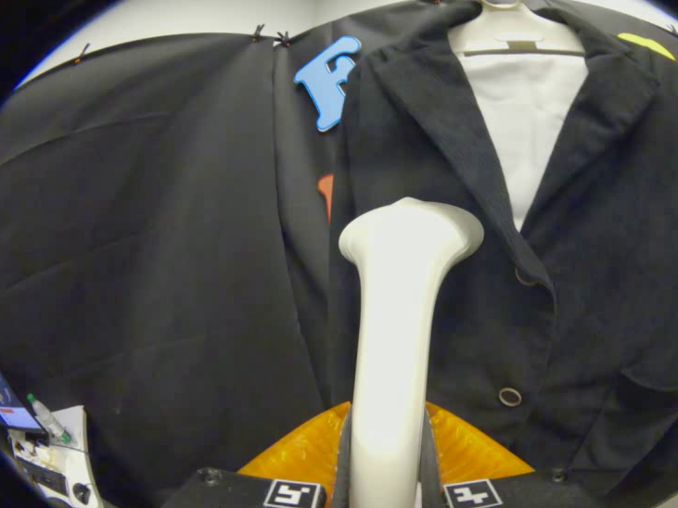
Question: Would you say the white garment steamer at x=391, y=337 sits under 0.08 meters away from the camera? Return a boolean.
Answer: false

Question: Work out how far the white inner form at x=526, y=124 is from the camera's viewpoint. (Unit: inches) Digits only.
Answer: 6.9

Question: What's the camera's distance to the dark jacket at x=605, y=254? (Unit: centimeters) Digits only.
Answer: 14.3

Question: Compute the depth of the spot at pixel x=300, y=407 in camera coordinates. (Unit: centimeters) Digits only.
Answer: 100.5

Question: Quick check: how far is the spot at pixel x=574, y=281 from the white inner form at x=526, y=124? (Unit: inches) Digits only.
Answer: 5.6

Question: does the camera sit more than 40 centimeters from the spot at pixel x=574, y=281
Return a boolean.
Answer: false

